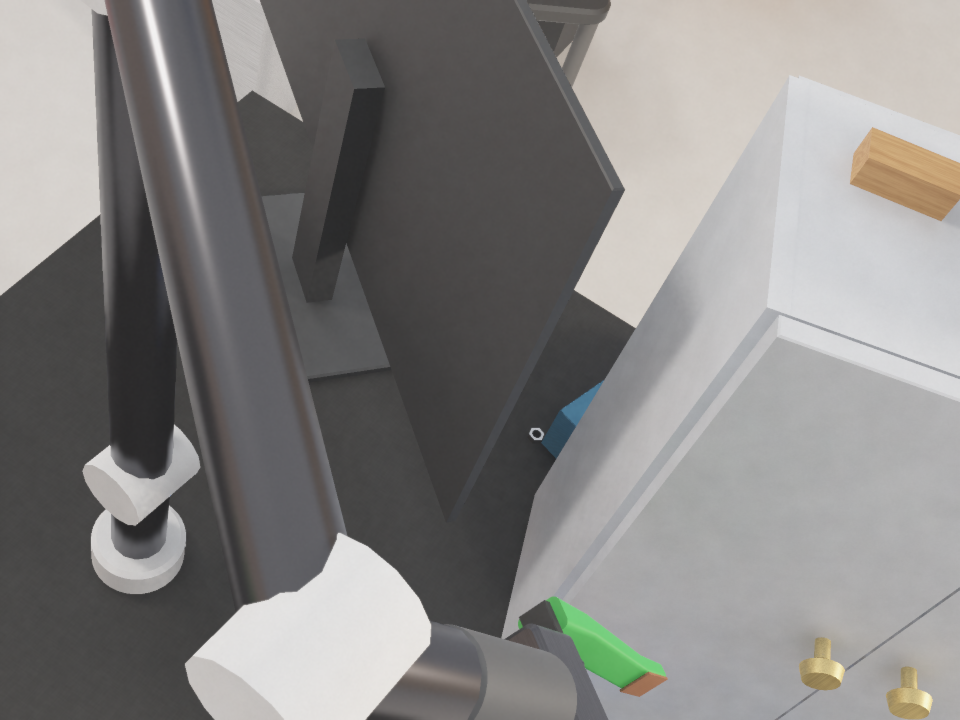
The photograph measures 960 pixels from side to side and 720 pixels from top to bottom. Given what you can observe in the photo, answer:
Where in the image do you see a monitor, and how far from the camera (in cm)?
(435,208), 84.2 cm

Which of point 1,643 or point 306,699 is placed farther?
point 1,643

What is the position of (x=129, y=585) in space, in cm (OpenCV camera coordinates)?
(-26.8, 17.2, 89.3)

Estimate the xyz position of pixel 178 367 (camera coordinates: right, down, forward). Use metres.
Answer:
(-0.268, 0.007, 1.036)

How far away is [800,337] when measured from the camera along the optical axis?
544 millimetres

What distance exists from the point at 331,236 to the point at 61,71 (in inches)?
49.83

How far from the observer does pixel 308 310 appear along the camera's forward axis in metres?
1.096

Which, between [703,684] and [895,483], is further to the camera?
[703,684]

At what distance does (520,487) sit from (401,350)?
0.622 ft

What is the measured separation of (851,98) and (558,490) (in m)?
0.403

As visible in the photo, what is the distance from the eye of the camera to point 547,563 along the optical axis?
2.876ft

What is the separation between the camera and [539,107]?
67.3 centimetres

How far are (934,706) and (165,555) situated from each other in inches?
22.20

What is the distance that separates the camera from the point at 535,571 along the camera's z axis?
0.915m

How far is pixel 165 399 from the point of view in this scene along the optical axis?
729 millimetres

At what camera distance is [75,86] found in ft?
6.732

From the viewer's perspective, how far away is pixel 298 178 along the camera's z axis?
3.940ft

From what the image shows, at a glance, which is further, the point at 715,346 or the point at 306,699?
the point at 715,346
